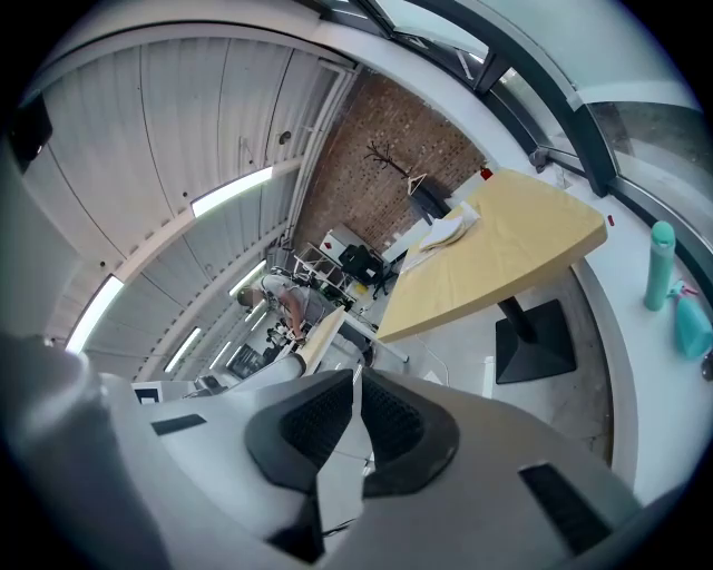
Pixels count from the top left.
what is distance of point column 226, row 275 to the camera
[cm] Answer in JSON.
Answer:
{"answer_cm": 315.4}
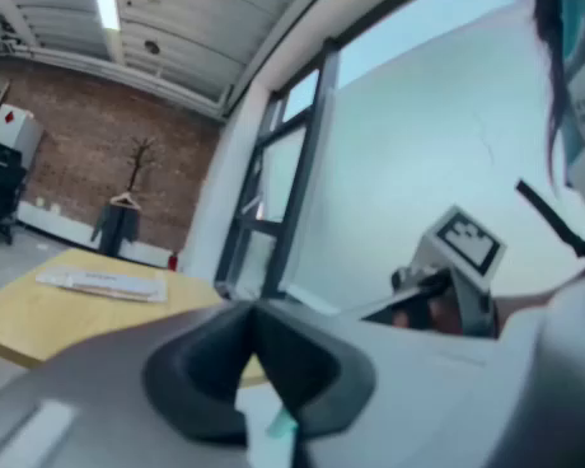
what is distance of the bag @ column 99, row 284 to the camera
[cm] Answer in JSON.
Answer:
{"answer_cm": 35.1}
